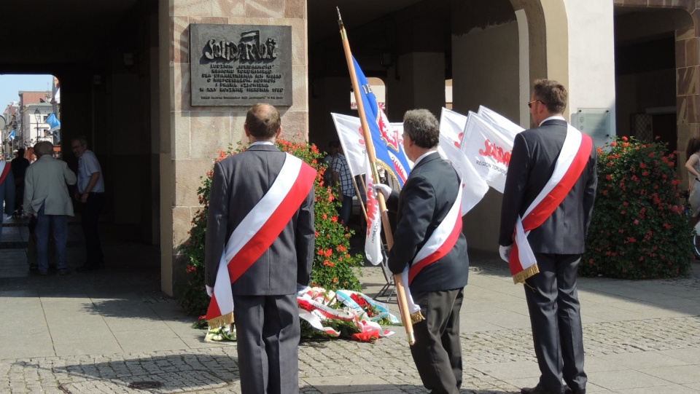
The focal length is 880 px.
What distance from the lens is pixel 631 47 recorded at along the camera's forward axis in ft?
59.9

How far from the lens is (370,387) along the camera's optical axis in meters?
5.34

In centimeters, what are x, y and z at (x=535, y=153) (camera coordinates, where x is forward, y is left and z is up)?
(511, -108, 25)

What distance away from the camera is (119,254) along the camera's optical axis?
42.8 feet

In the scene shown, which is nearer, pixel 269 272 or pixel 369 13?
pixel 269 272

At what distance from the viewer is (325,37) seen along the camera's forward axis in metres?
20.0

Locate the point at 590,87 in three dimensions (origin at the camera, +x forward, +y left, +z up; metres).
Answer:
(11.29, -3.09, 1.41)

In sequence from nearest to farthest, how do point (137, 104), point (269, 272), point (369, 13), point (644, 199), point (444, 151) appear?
1. point (269, 272)
2. point (444, 151)
3. point (644, 199)
4. point (369, 13)
5. point (137, 104)

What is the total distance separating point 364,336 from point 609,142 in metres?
6.05

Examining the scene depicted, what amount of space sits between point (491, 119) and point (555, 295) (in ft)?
10.8

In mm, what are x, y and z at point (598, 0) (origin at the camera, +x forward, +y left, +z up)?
(11328, -3197, 2535)

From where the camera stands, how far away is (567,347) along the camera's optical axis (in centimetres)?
512

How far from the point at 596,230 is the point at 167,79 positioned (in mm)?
5074

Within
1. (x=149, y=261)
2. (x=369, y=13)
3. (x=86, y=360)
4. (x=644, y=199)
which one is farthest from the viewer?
(x=369, y=13)

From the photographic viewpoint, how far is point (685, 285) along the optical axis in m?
9.48

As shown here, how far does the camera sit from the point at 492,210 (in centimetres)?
1274

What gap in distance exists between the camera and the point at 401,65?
52.3ft

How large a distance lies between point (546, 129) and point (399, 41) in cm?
1112

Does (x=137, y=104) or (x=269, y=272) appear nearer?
(x=269, y=272)

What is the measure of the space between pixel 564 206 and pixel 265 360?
200 cm

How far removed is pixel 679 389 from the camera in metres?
5.34

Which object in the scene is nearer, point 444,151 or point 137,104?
point 444,151

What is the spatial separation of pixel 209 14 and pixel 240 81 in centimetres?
69
